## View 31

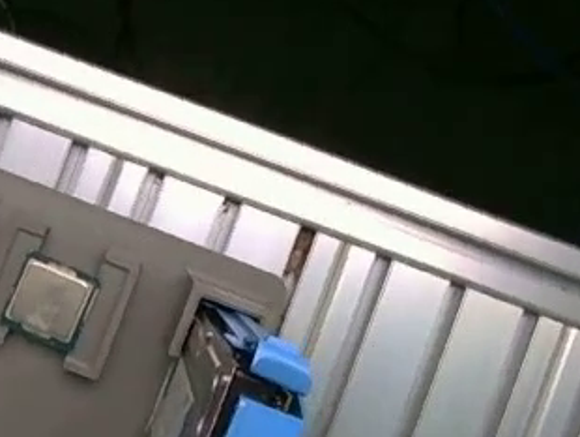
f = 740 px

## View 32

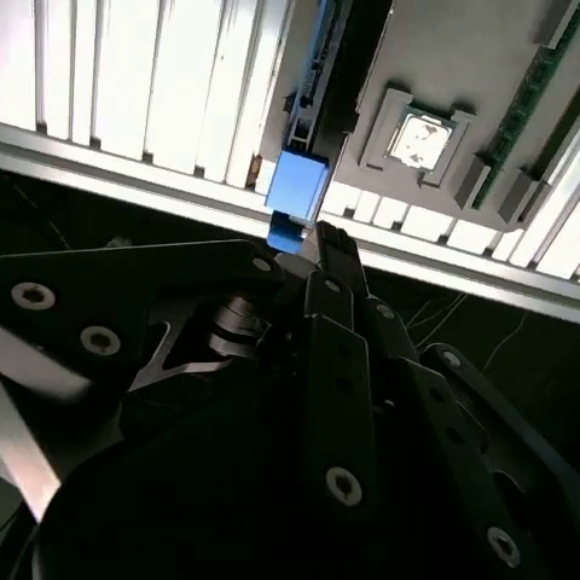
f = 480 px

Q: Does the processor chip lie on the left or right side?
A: right
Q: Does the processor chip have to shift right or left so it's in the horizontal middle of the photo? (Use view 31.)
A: right
